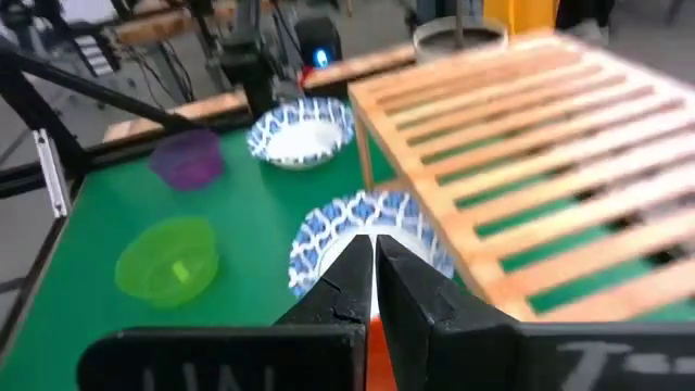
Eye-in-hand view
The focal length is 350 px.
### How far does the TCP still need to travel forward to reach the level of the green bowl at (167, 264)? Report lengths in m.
0.309 metres

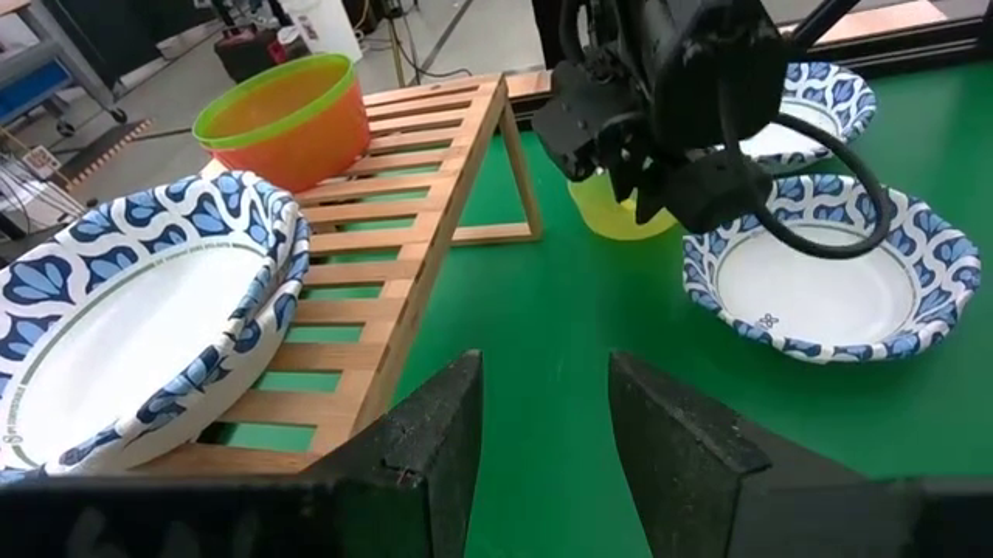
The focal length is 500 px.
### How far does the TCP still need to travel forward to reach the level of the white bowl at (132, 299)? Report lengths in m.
0.158 metres

